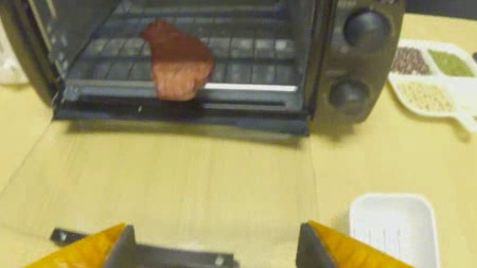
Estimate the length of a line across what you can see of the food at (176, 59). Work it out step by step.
Actual size: about 5.9 cm
Endpoints: (152, 65), (210, 52)
Size in pixels = sqrt((210 - 152)^2 + (65 - 52)^2) = 59 px
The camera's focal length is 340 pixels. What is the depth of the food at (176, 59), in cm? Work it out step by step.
Depth = focal length * actual size / size in pixels = 340 * 5.9 / 59 = 34.0 cm
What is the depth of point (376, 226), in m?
0.243
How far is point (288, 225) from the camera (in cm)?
26.1
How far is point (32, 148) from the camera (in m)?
0.340
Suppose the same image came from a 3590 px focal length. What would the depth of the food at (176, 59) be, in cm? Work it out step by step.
Depth = focal length * actual size / size in pixels = 3590 * 5.9 / 59 = 359.0 cm
